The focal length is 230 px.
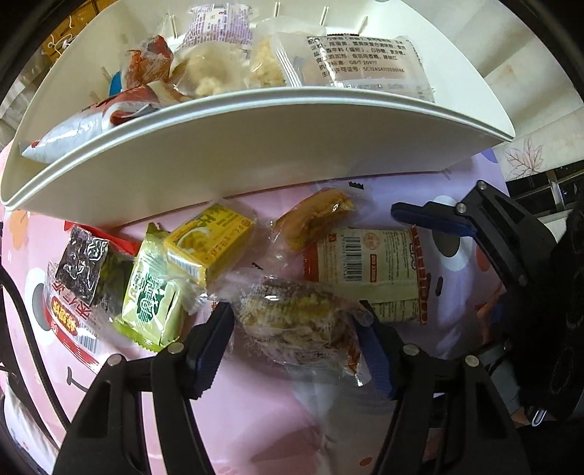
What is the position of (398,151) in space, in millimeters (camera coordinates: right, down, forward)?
(61, -54, 108)

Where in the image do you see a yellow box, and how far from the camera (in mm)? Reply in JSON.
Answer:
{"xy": [208, 241], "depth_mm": 97}

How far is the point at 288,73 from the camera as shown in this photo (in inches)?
4.47

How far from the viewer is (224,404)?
116 millimetres

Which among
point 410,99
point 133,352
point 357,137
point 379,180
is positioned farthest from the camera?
point 379,180

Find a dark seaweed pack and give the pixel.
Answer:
(82, 267)

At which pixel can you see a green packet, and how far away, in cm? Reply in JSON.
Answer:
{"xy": [153, 307], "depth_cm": 10.3}

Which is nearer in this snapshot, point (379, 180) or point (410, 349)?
point (410, 349)

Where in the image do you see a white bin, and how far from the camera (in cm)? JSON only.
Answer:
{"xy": [256, 146], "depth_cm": 7.8}

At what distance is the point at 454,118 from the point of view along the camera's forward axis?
69 millimetres

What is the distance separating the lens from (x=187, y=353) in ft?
0.237

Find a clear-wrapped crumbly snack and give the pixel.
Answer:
[299, 322]

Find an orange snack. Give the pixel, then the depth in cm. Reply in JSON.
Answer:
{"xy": [314, 216], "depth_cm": 12.0}

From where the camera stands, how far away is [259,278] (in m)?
0.108

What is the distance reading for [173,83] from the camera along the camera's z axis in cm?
10.8

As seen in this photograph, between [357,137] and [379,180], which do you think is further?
[379,180]

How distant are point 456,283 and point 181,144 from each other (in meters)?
0.214

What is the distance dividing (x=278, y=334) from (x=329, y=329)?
0.024 m

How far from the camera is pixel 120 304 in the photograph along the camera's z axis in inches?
4.08

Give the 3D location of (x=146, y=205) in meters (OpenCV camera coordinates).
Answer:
(-0.078, -0.022, 0.101)

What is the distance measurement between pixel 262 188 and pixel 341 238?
0.182 ft

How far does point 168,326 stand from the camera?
10.4cm

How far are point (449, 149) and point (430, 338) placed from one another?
0.142m
